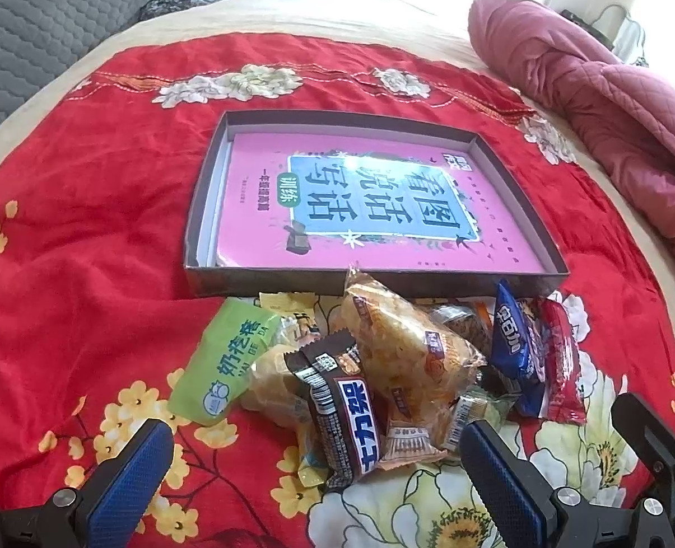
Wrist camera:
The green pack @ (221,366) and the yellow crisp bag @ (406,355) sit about 10.1 cm from each other.
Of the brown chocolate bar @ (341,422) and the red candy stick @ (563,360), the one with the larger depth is the red candy stick.
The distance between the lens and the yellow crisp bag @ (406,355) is 16.5 cm.
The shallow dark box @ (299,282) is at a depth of 21.7 cm.
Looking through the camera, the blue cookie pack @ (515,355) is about 18.1 cm away.
